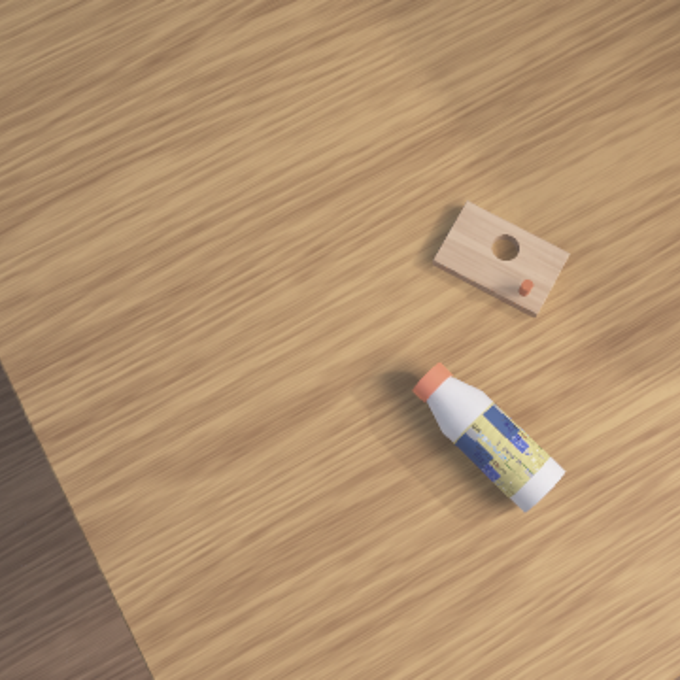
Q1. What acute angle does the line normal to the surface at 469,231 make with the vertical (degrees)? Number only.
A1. 0

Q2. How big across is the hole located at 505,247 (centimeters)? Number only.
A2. 2.2

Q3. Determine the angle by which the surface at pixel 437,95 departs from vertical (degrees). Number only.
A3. 90

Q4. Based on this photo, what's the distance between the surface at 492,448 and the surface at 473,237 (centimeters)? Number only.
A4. 17.5

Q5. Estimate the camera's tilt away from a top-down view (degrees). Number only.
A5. 14

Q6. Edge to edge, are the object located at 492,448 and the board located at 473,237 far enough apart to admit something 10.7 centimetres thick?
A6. no

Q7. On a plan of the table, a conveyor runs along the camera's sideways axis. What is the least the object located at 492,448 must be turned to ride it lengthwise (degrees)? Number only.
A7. 46

